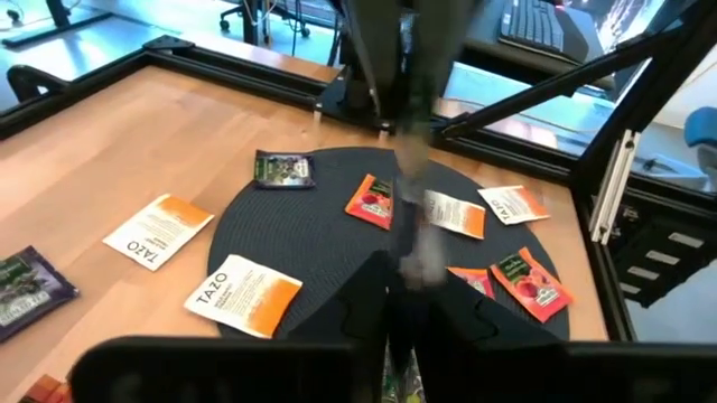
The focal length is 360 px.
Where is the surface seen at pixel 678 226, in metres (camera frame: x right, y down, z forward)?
(0.482, 0.033, 0.545)

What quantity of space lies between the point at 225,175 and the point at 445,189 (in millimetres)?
290

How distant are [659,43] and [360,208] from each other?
397mm

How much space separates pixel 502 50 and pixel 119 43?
2981 mm

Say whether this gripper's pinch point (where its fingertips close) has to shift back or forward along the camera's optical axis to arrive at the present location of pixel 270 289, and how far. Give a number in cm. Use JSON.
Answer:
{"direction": "forward", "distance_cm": 23.4}

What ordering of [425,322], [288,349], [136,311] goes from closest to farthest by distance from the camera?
[288,349] → [425,322] → [136,311]

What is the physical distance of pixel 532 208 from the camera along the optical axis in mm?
504

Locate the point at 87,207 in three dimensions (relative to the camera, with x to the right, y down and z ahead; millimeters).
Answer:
(-291, 3, 381)

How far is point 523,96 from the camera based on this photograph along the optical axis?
494 millimetres

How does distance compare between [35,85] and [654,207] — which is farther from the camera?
[654,207]

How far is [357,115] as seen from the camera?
0.571 m

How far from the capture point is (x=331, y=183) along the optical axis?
1.548 feet

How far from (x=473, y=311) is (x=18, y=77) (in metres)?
0.666

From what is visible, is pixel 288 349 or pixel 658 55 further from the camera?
pixel 658 55

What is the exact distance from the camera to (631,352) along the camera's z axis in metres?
0.034

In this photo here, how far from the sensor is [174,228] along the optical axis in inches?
14.90

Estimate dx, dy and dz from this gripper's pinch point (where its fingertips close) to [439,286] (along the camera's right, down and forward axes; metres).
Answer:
(0.007, -0.001, -0.030)

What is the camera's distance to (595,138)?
1.698 ft

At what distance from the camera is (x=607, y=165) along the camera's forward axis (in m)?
0.503

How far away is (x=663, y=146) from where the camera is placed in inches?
99.34

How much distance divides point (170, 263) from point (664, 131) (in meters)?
3.463

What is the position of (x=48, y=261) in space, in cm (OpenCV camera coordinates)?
(-28.8, 5.2, 33.0)

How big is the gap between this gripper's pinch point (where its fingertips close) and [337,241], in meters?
0.297

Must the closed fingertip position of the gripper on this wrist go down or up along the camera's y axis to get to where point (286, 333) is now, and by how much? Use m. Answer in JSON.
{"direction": "down", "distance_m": 0.093}

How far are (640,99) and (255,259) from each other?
508mm

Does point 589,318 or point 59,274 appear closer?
point 59,274

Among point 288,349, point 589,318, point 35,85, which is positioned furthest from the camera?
point 35,85
